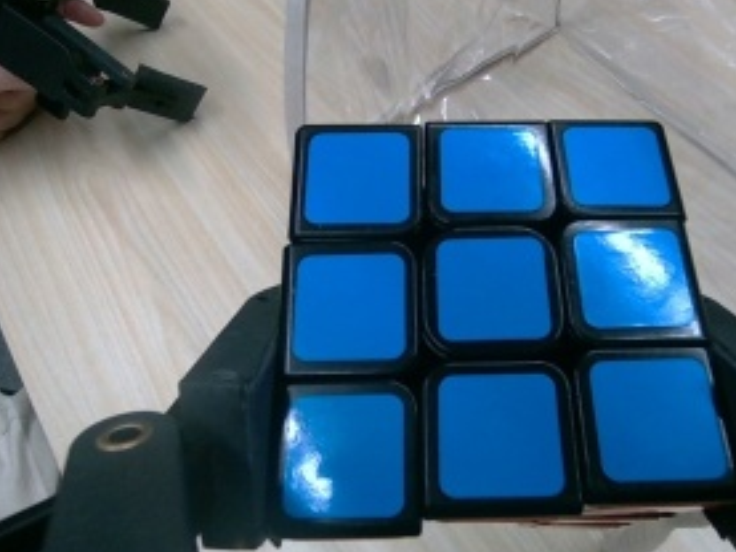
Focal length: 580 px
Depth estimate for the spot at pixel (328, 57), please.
37.6 cm
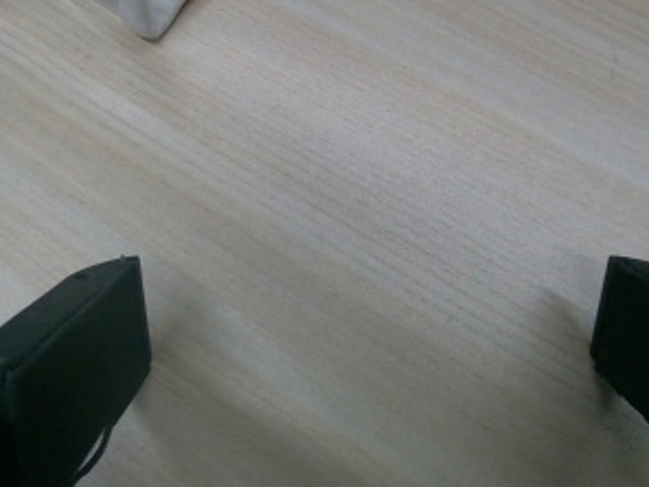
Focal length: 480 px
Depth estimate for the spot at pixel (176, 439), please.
9.3 cm
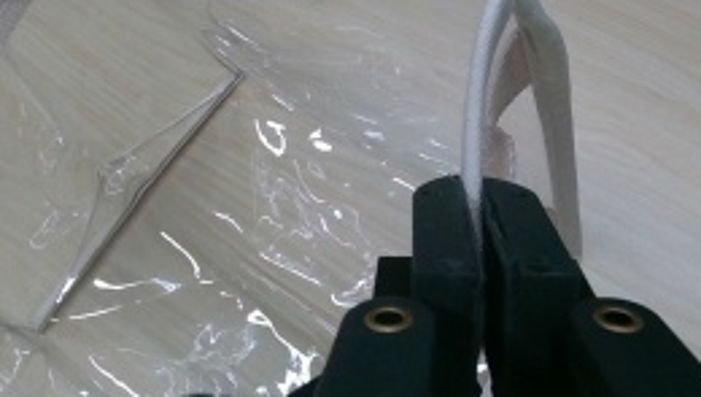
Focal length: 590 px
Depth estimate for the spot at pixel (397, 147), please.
34.4 cm
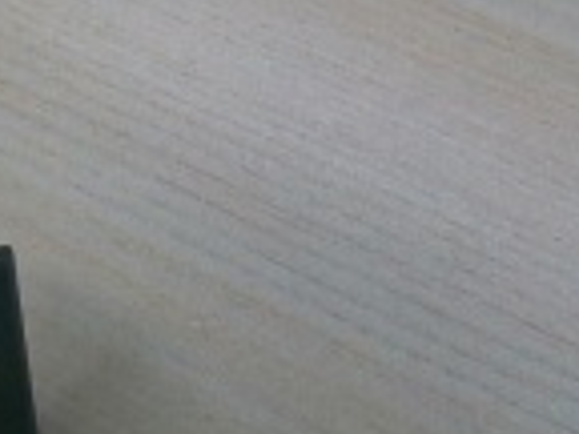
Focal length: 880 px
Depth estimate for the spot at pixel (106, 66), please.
12.2 cm
